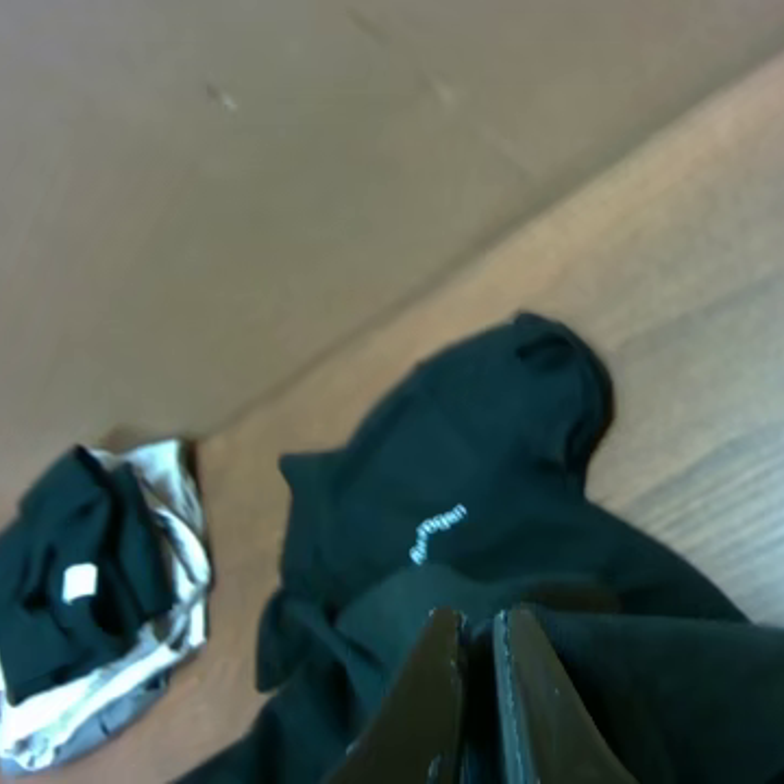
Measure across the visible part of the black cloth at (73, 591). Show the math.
True size ≈ 18.6 cm
Edges: (36, 483), (99, 664)
Size in the image = √((99 − 36)² + (664 − 483)²) = 192 px
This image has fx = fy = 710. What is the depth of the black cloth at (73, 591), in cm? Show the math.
Distance from the camera = focal length × true size / size in the image = 710 × 18.6 / 192 = 68.8 cm
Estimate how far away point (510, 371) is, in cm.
54.2
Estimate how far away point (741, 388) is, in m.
0.437
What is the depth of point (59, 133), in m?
0.454
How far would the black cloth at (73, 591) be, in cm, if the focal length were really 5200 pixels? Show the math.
Distance from the camera = focal length × true size / size in the image = 5200 × 18.6 / 192 = 503.8 cm
